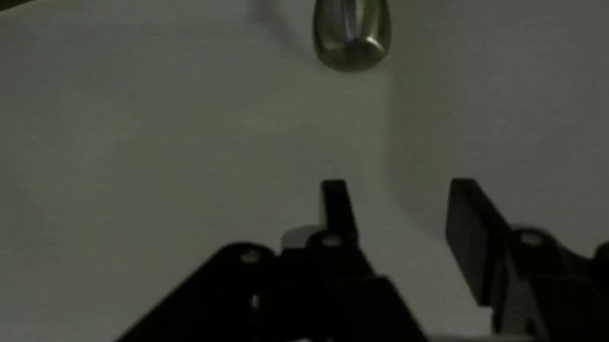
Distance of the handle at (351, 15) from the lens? Around 18 cm
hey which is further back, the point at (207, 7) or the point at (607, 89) The point at (207, 7)
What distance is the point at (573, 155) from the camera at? Around 29 cm
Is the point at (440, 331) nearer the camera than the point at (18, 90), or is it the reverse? The point at (440, 331)
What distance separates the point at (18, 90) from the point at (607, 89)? Around 39 cm
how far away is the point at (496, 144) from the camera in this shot Around 30 cm
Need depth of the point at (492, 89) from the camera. Around 30 cm
